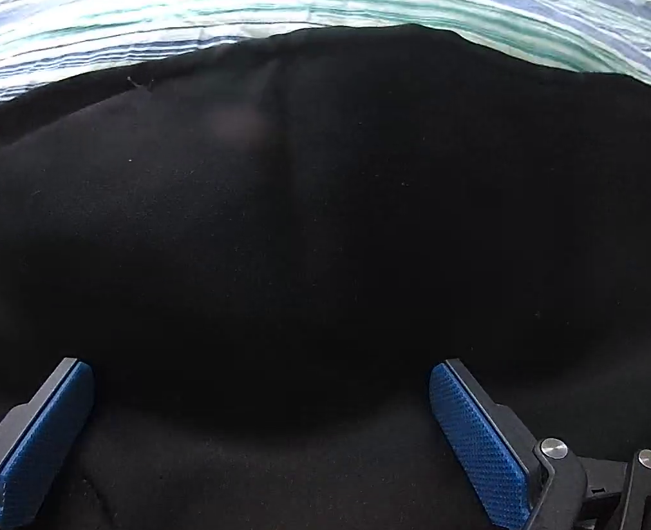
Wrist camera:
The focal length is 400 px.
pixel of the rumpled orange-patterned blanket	No rumpled orange-patterned blanket in view
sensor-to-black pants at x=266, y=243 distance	0.12 m
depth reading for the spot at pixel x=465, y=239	0.13 m
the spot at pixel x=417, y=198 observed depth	0.13 m
